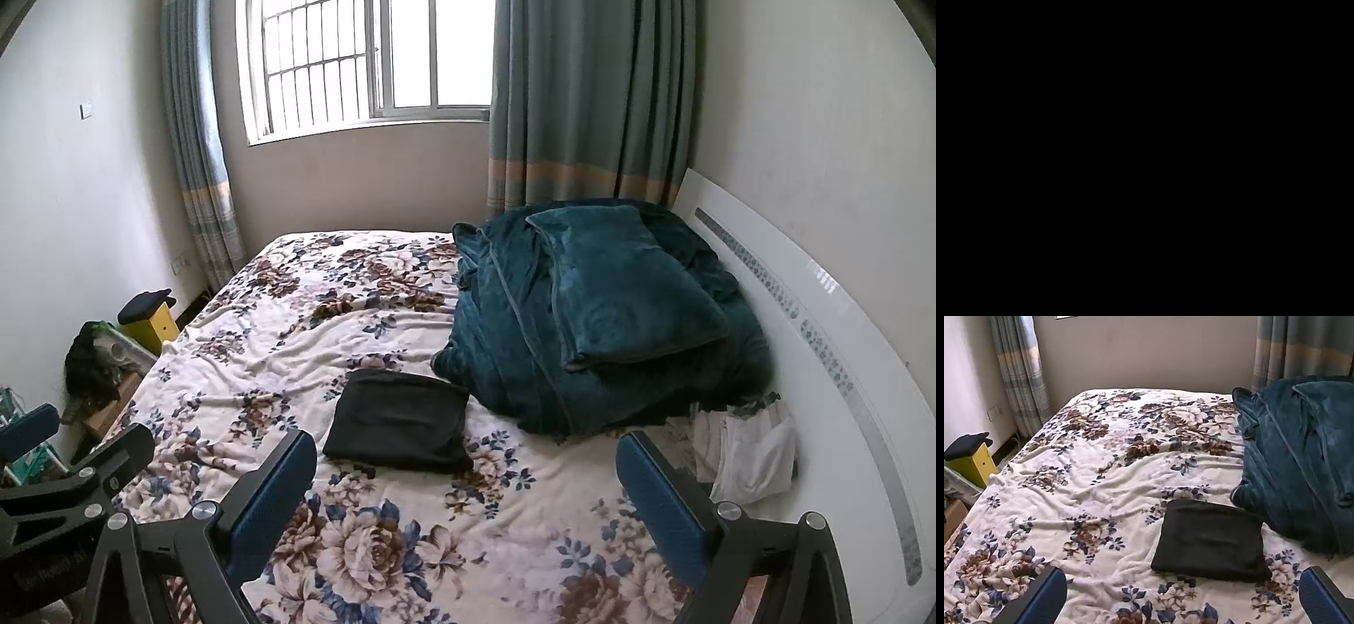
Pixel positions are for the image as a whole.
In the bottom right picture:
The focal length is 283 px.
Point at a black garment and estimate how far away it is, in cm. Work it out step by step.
Pixel: (1210, 541)
Edges: (1160, 534), (1263, 546)
Size in pixels = sqrt((1263 - 1160)^2 + (546 - 534)^2) = 104 px
Real size ≈ 30.0 cm
Distance = focal length * real size / size in pixels = 283 * 30.0 / 104 = 81.6 cm
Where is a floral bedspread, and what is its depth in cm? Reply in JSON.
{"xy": [1096, 494], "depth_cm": 95.2}
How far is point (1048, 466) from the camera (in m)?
1.095
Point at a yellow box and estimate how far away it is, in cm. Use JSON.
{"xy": [977, 463], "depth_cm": 145.3}
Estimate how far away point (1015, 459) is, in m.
1.167
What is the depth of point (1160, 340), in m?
1.600
